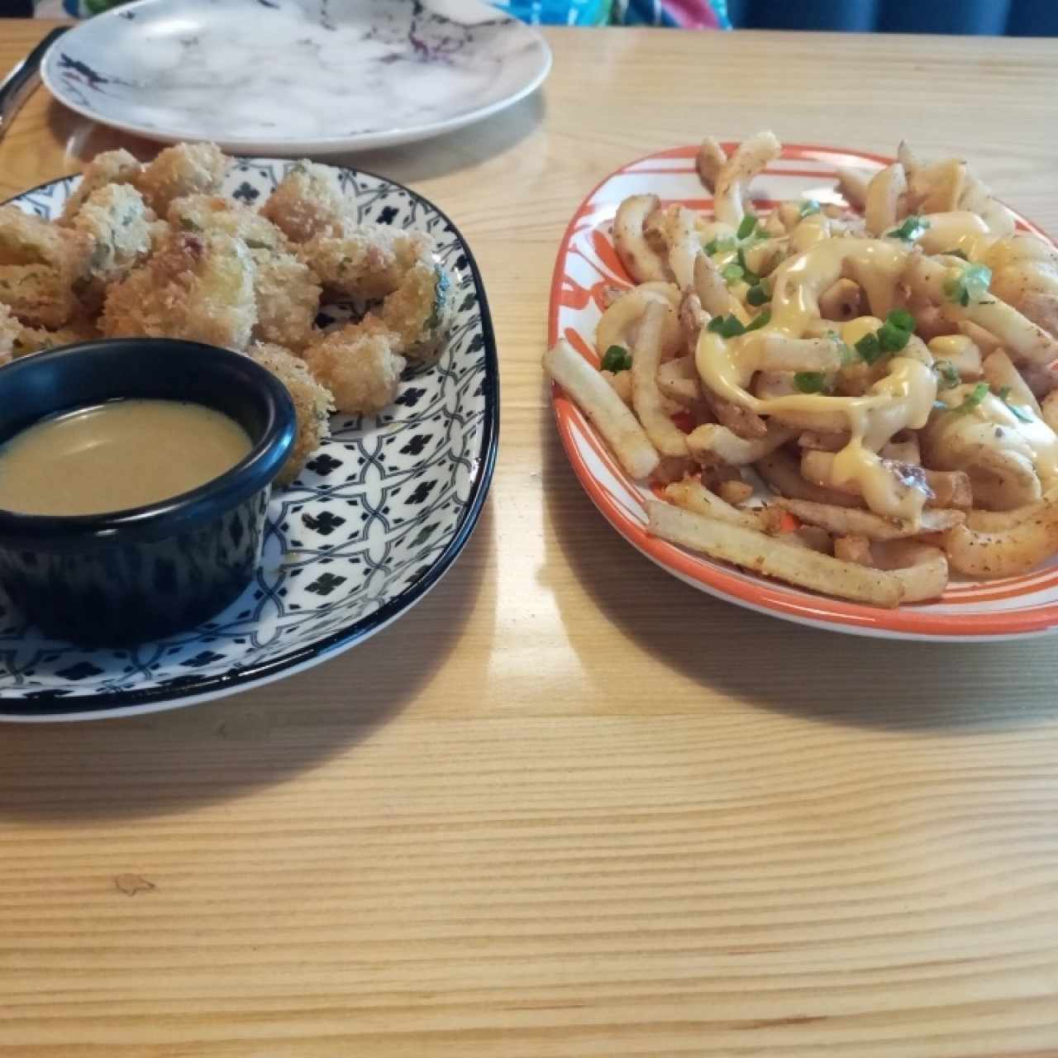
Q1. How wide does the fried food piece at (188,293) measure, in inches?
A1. approximately 2.0in

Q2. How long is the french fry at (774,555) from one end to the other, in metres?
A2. approximately 0.080m

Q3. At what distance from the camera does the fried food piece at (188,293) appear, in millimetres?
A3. approximately 503mm

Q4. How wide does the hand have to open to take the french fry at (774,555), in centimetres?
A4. approximately 1.1cm

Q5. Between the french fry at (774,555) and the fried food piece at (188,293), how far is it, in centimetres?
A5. approximately 21.2cm

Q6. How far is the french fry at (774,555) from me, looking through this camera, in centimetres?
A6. approximately 45.8cm

